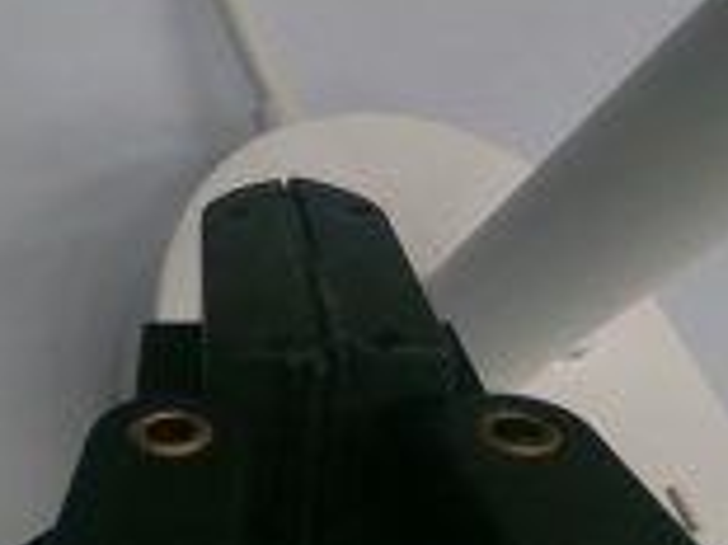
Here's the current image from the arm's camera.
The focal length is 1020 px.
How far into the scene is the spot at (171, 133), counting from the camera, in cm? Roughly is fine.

Close to 21 centimeters.

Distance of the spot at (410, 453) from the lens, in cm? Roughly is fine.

Around 8 centimeters.

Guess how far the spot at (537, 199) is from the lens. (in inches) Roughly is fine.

I'd estimate 5 inches.

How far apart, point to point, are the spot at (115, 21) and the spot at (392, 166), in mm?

I get 76 millimeters.

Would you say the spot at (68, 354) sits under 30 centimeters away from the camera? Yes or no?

yes

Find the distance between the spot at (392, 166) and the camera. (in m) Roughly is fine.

Somewhere near 0.19 meters.

